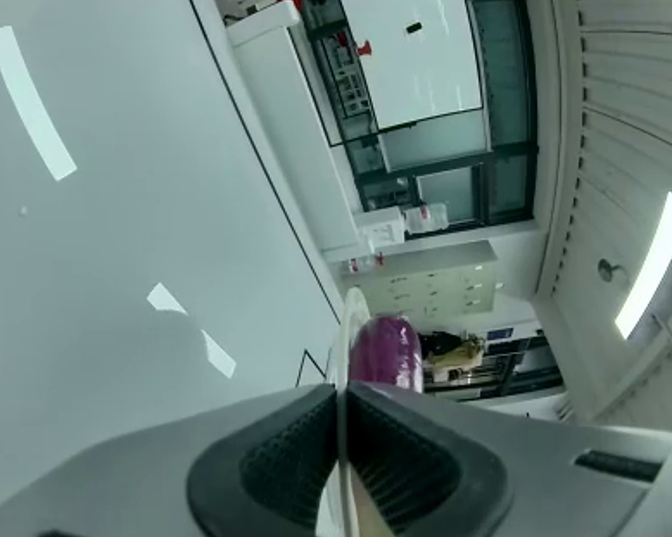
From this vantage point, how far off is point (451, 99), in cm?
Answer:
Roughly 169.0 centimeters.
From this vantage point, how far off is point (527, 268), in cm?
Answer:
Roughly 308.1 centimeters.
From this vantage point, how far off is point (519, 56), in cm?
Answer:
Roughly 184.1 centimeters.
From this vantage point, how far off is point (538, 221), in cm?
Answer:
Roughly 277.2 centimeters.
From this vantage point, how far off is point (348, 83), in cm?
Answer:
Roughly 226.1 centimeters.
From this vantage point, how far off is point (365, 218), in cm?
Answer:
Roughly 263.7 centimeters.
